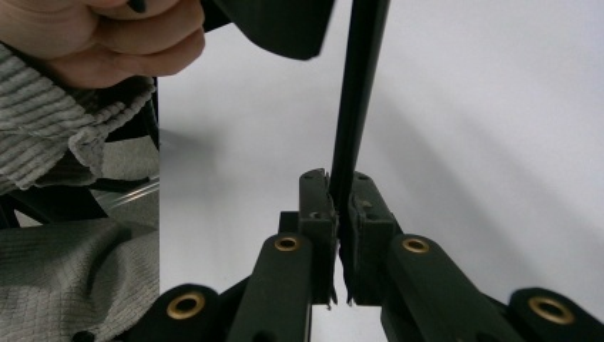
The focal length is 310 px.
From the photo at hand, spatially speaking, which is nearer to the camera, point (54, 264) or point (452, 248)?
point (452, 248)

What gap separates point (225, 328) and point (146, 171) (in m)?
1.454

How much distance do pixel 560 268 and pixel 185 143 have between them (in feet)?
0.951

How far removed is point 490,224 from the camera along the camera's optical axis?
0.572 feet

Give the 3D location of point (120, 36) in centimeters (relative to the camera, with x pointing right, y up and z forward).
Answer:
(-10.0, 7.4, 17.0)

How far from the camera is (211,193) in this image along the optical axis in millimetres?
249

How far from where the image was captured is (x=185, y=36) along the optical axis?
181 mm

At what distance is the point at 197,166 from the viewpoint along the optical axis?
27.4 cm

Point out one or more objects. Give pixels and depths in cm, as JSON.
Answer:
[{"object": "handle", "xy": [361, 93], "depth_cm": 7.1}]

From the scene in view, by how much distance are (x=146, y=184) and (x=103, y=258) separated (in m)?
1.028

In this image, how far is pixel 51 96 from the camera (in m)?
0.194

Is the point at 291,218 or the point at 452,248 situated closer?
the point at 291,218

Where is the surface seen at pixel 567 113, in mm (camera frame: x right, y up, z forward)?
(178, 38, 205)

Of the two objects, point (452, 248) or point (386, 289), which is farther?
point (452, 248)

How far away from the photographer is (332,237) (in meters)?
0.082

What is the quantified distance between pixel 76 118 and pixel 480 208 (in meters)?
0.272

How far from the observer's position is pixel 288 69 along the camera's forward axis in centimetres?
32.8

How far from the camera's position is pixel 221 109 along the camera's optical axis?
317mm
